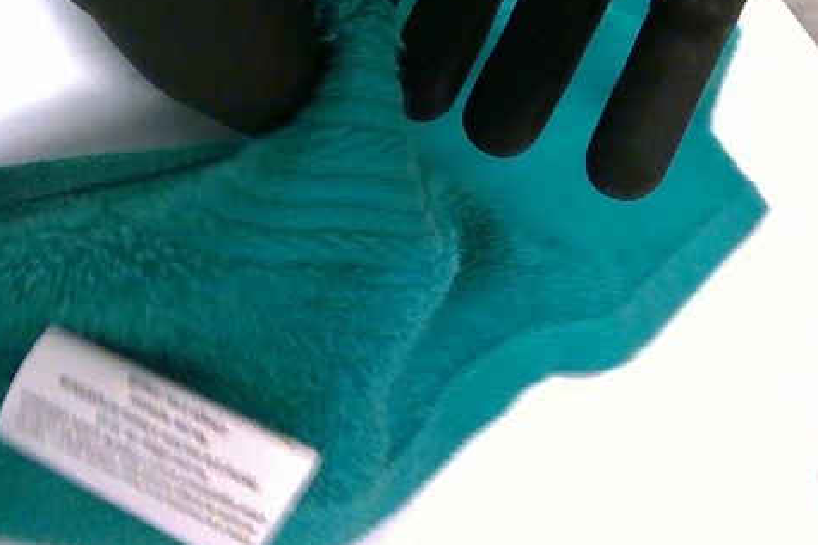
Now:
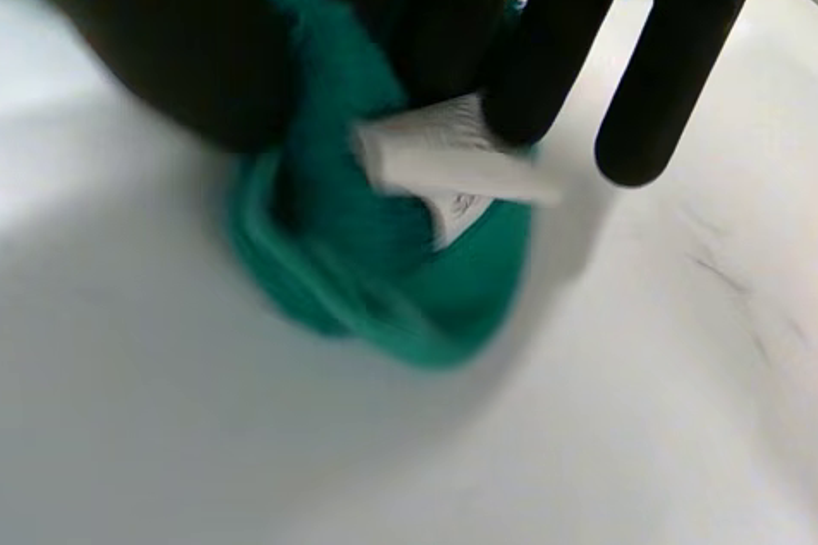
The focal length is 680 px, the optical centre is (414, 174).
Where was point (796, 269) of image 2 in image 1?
[814, 343]
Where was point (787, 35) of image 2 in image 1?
out of view
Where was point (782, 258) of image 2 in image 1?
[808, 336]
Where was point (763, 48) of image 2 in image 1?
[812, 153]
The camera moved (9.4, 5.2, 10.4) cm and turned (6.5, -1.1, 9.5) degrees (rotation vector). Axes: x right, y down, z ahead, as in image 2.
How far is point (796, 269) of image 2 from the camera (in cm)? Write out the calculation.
Match in image 1: (814, 343)
Lens distortion: small
Without the rotation = (814, 343) rotated by (-6.5, 1.1, -9.5) degrees = (874, 356)
Parallax in y = 356 − 269 = 87 px
Pixels from centre = 356 − 174 = 182 px
Depth = (focal length × move down − pixels from centre × move ahead) / parallax = (680 × 5.2 − 182 × 10.4) / 87 = (3536 − 1892.8) / 87 = 1643.2 / 87 = 18.9 cm
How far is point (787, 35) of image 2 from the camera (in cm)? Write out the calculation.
Match in image 1: out of view, so can't triangulate
Estimated depth ≈ 36.2 cm
